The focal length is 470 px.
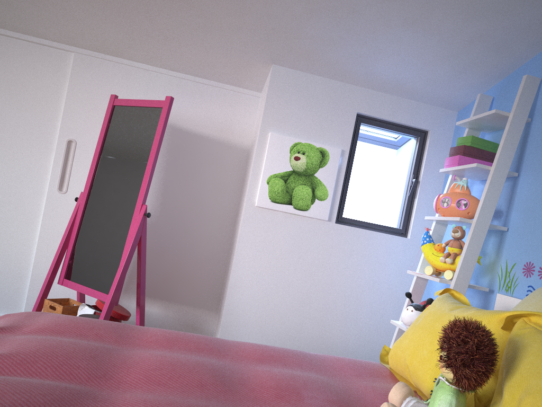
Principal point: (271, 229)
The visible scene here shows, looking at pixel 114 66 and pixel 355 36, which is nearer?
pixel 355 36

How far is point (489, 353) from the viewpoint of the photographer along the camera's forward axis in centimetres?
112

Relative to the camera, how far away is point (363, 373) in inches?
64.2

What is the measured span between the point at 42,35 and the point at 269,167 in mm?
1594

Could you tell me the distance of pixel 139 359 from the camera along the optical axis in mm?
1325

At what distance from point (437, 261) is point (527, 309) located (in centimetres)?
77

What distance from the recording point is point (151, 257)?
9.98 feet

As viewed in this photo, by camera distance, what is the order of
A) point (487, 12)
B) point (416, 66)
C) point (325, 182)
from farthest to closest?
point (325, 182) → point (416, 66) → point (487, 12)

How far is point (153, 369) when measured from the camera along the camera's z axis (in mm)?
1252

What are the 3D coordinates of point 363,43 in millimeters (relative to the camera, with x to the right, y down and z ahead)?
(482, -967, 2444)

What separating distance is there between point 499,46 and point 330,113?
3.11 ft

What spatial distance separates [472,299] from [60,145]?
8.45 ft

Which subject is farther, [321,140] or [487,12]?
[321,140]

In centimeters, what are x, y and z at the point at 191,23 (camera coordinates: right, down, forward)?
(-43, -110, 250)

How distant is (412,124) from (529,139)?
2.56 ft

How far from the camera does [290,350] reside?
1755 mm

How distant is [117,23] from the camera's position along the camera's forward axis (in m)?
2.60

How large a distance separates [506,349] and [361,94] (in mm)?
1974

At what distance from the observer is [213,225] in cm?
310

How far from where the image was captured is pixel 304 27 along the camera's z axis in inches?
94.0

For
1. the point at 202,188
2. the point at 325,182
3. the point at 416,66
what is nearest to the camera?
the point at 416,66

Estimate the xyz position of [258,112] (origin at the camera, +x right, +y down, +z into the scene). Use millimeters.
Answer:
(-81, -755, 3037)

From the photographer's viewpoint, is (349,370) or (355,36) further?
(355,36)
